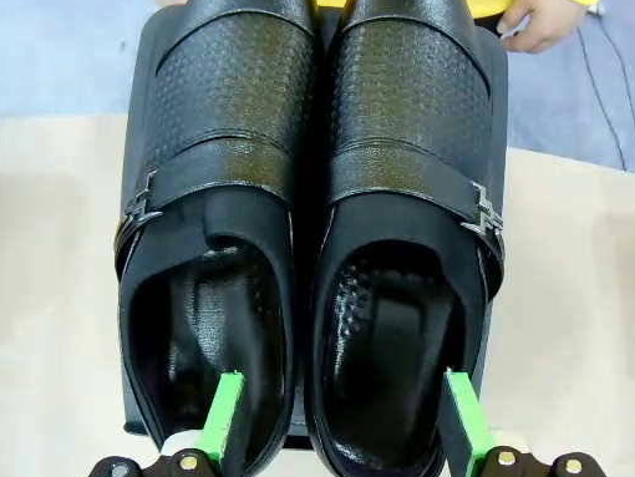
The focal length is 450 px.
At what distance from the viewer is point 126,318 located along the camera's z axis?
0.480 feet

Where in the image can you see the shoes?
(310,206)

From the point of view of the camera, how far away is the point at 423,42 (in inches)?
6.79

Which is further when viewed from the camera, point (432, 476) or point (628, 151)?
point (628, 151)

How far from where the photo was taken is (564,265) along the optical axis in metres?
0.319

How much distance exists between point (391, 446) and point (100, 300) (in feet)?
0.827

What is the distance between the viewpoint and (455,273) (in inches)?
5.55

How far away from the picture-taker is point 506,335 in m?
0.309

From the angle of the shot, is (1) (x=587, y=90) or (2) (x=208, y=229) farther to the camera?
(1) (x=587, y=90)

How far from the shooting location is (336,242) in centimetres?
13.8

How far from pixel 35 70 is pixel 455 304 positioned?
1.567m

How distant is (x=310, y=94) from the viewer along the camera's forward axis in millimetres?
182

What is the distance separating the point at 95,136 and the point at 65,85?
1122mm

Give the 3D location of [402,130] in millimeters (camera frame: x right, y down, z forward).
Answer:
(31, -39, 158)

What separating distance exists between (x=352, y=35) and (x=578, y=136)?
1333 millimetres

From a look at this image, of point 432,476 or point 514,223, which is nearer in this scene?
point 432,476

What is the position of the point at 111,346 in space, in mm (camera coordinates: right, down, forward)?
(-154, 79, 305)

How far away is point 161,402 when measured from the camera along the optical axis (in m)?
0.150
